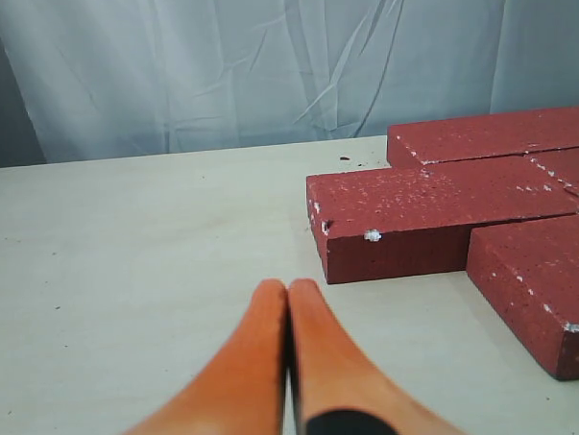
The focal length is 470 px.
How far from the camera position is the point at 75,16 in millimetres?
629

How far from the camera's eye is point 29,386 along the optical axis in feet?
1.140

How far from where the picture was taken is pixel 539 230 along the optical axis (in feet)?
1.289

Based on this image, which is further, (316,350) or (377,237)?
(377,237)

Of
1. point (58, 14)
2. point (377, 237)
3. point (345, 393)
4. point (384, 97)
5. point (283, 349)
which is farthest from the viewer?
point (384, 97)

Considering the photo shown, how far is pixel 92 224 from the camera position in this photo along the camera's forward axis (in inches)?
20.88

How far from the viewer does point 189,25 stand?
2.116 ft

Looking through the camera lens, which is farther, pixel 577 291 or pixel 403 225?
pixel 403 225

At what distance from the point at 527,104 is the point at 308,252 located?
0.510 meters

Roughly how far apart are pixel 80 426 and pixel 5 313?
15.3cm

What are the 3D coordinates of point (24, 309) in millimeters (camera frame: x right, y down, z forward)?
(-230, 79, 415)

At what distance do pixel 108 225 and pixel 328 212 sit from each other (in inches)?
10.06

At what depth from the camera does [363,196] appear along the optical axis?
0.454 metres

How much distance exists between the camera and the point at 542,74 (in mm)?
730

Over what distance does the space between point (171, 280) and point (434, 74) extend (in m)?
0.512

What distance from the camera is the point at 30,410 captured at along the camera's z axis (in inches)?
13.01

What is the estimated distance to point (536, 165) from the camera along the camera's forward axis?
0.491 m

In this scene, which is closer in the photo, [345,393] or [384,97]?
[345,393]

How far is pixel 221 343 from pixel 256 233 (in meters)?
0.150

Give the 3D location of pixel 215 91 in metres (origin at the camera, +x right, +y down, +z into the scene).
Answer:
(-0.111, -0.189, 0.699)

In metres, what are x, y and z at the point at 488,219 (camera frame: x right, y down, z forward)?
(0.169, 0.001, 0.410)

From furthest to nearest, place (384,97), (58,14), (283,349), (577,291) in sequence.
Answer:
(384,97) > (58,14) > (577,291) > (283,349)

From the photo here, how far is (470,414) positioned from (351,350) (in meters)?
0.269
